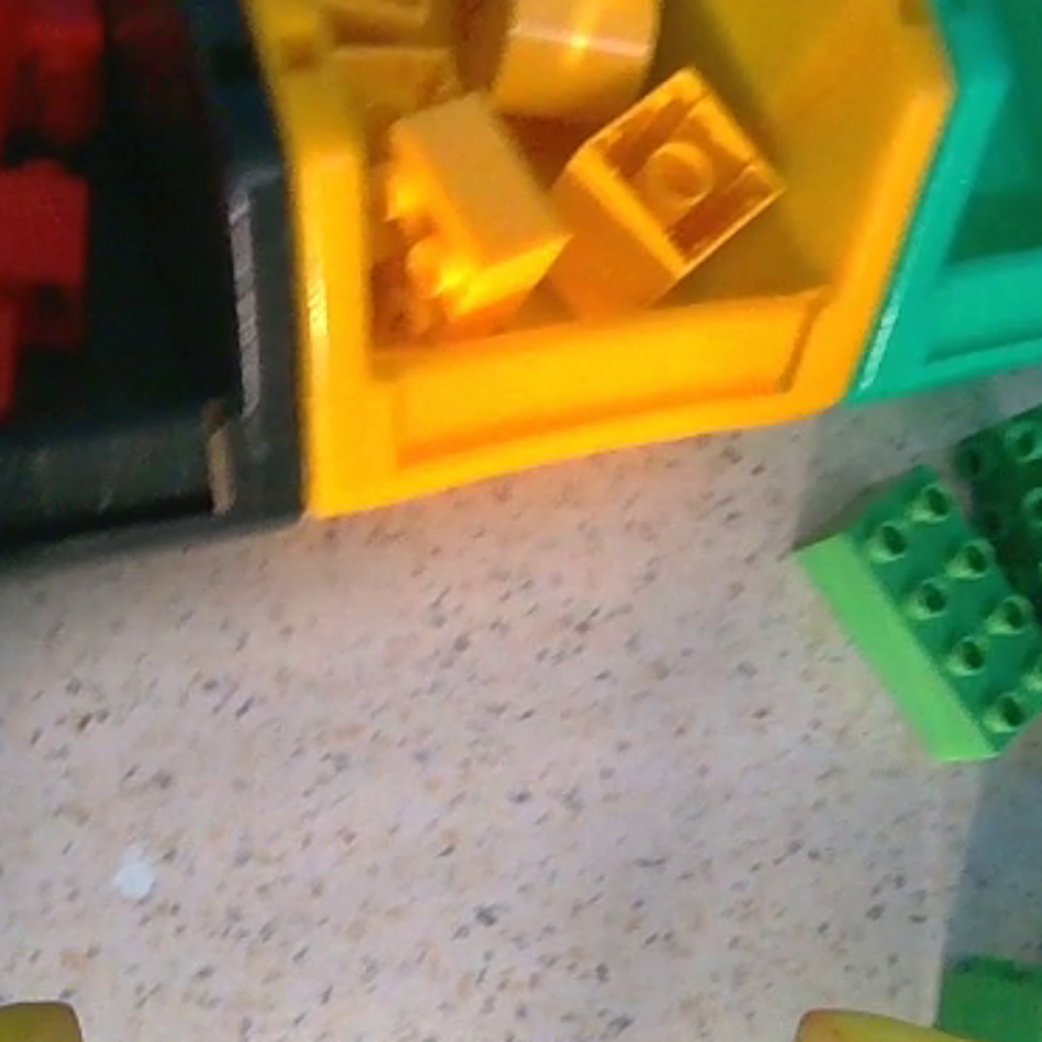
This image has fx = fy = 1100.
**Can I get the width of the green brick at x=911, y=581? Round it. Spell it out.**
four centimetres

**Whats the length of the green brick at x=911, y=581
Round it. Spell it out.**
six centimetres

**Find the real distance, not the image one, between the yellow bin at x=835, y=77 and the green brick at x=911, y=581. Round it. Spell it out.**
eleven centimetres

